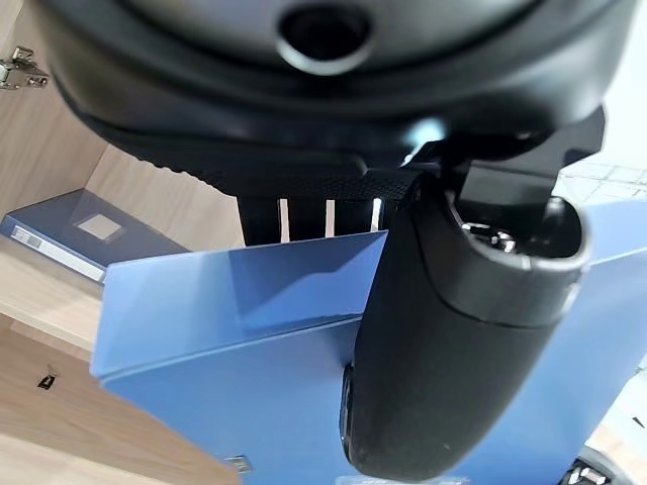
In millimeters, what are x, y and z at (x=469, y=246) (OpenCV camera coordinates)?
(22, -1, 53)

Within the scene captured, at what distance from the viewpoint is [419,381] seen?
6.8 centimetres

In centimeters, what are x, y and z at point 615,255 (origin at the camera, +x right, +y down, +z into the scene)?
(10.3, 0.0, 11.4)

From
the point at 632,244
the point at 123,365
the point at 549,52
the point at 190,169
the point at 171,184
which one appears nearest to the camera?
the point at 549,52

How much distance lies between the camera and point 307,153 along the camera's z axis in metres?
0.061

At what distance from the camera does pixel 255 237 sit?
12.4cm

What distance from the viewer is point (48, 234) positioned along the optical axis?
434mm

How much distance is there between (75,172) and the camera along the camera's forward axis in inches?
18.90

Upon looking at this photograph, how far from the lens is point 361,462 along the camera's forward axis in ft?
0.300

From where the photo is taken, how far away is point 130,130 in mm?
55

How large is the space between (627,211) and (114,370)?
0.673 feet

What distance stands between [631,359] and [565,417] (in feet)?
0.178

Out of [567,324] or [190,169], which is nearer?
[190,169]

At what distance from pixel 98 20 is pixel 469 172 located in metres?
0.058

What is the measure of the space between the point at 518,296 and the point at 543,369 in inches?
4.68

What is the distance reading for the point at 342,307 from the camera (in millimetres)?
97

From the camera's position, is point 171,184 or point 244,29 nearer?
point 244,29

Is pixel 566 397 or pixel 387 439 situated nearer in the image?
pixel 387 439

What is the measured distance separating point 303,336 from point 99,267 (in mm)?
507

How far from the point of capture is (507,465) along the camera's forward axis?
0.209 m

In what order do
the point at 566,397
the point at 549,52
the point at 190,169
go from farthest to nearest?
the point at 566,397 > the point at 190,169 > the point at 549,52

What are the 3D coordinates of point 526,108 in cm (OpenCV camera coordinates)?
(3.1, -2.4, 5.1)

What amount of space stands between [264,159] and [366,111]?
0.024 meters
